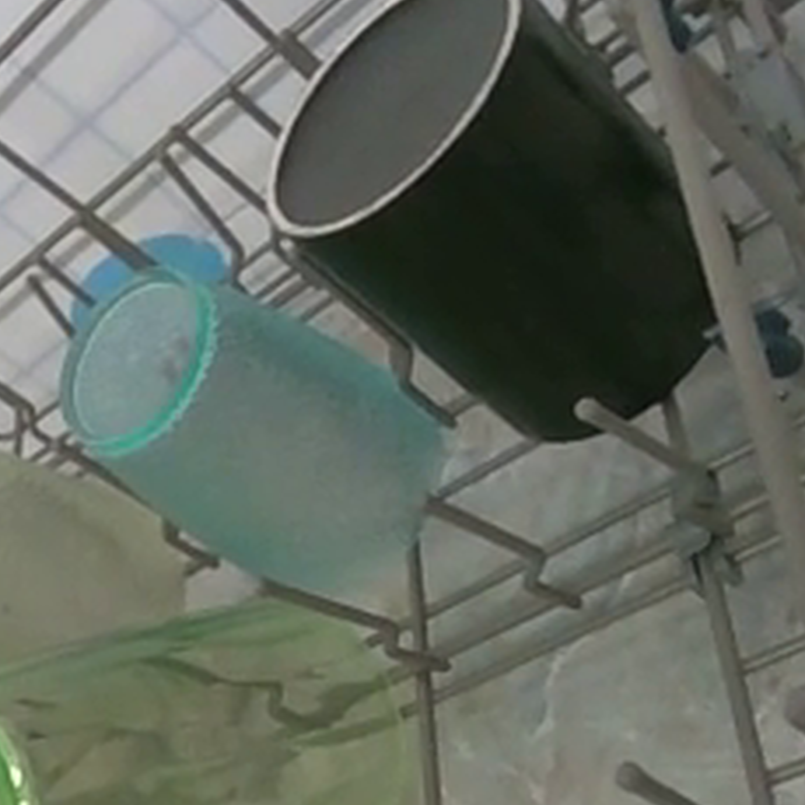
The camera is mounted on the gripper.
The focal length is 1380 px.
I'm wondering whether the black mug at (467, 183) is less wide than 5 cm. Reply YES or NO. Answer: NO.
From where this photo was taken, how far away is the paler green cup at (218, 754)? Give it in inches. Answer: 13.4
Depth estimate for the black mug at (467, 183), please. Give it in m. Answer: 0.306
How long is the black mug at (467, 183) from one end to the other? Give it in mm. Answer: 121
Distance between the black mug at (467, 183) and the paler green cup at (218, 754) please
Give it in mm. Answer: 147
